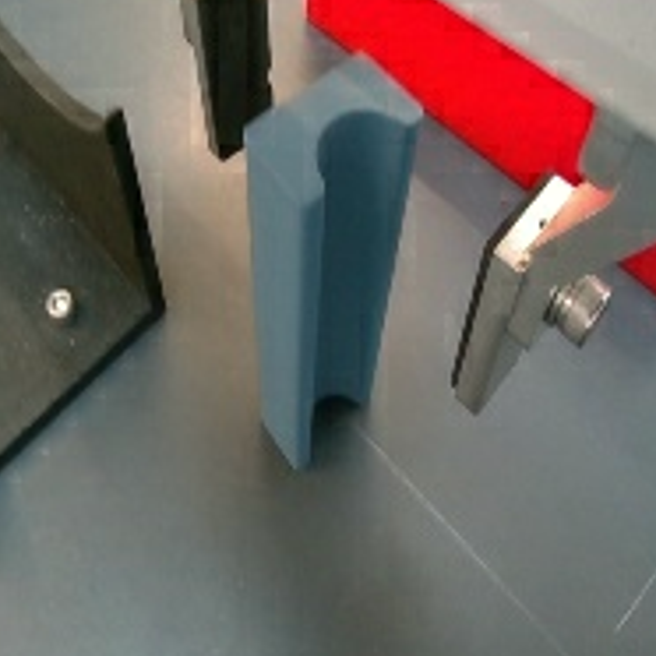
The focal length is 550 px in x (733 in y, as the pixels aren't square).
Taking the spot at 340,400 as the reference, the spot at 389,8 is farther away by 64 mm.
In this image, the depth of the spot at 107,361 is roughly 208 mm.
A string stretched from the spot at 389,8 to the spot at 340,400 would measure 156 mm.
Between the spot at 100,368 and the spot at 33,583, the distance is 61 mm.
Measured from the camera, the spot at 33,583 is 174 mm away.
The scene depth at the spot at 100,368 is 208 mm.
